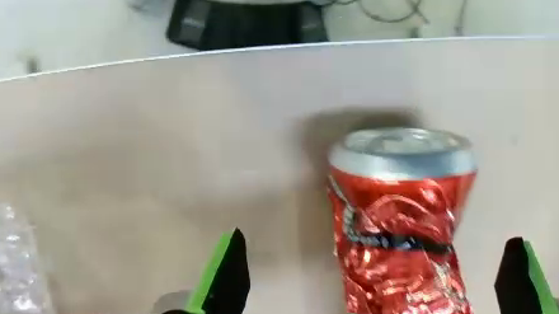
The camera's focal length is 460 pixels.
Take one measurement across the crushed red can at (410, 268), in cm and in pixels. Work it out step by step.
Physical size ≈ 4.1 cm
Edges: (341, 267), (459, 269)
Size in the image = sqrt((459 - 341)^2 + (269 - 267)^2) = 118 px
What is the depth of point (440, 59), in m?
0.181
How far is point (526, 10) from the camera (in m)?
1.254
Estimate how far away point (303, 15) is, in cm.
96.9
